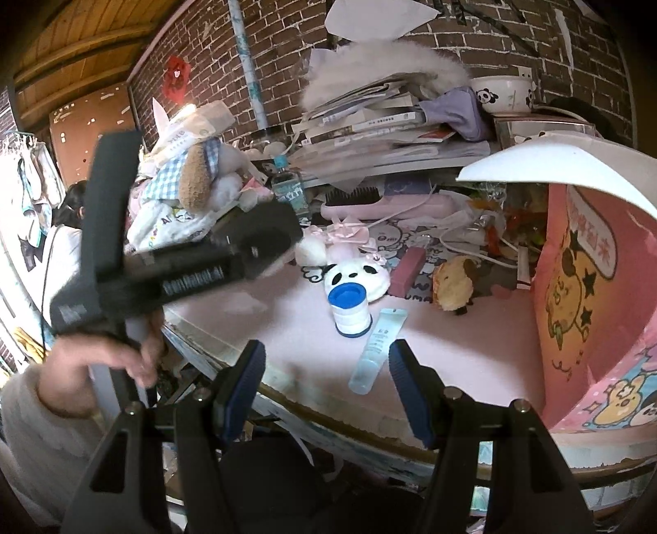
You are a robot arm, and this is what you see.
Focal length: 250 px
Operator: Point to the hairbrush.
Robot: (x=369, y=201)
Operator: What's the depth to the spot at (x=500, y=309)? [centimetres]
Robot: 17.6 cm
Operator: Tell me the distance from the viewpoint to the pale blue tube. [centimetres]
Robot: 17.5 cm
Operator: How far off is the pink bar from whoever took this picture? [centimetres]
Robot: 22.7 cm
Operator: Check whether the distance from the camera to the spot at (x=383, y=179) exceeds 89 cm.
Robot: No
